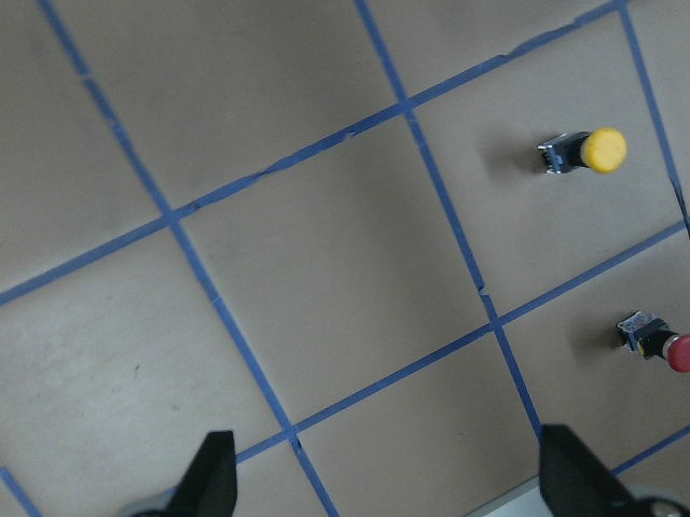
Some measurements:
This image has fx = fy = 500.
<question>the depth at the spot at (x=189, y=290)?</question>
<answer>457 millimetres.</answer>
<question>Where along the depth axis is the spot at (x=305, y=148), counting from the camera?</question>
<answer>The depth is 453 millimetres.</answer>
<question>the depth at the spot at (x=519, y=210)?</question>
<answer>Looks like 503 millimetres.</answer>
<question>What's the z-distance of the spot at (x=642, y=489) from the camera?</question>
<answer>Depth: 594 millimetres.</answer>
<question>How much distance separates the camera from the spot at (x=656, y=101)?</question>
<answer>About 509 millimetres.</answer>
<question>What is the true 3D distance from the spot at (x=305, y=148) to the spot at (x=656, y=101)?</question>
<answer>It comes to 363 millimetres.</answer>
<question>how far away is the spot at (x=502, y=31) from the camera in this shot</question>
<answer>Its depth is about 467 millimetres.</answer>
